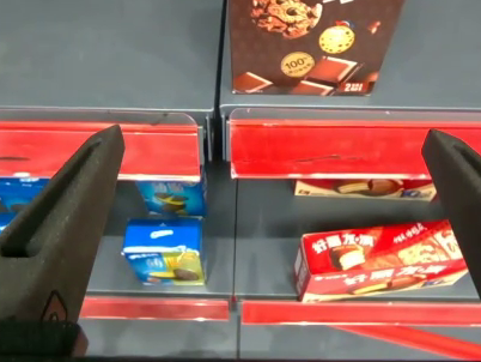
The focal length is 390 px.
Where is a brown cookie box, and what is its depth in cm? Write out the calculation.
Location: (326, 14)
Edges: (229, 16), (399, 16)
Span in pixels = 399 - 229 = 170 px
True span ≈ 9.0 cm
Distance = focal length · true span / span in pixels = 390 · 9.0 / 170 = 20.6 cm
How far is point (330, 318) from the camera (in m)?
0.569
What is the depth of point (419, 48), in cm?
28.1
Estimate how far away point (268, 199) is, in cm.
65.4
